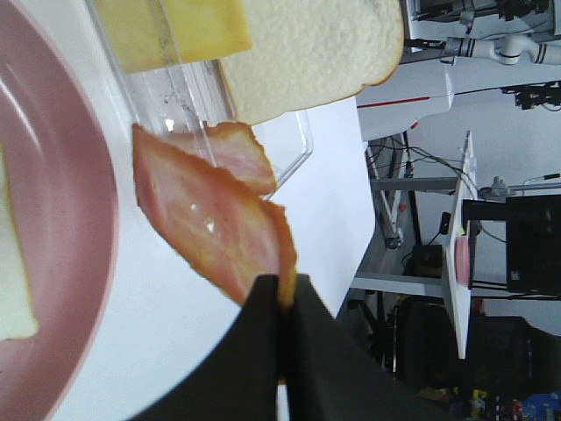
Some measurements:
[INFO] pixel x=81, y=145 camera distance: 0.19 meters
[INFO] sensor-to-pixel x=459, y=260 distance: 1.77 meters
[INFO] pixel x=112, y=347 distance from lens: 0.24 meters
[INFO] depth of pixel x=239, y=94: 0.32 meters
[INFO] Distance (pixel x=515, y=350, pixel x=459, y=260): 0.67 meters
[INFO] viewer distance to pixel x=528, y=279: 1.96 meters
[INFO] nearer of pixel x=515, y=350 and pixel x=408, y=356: pixel x=515, y=350
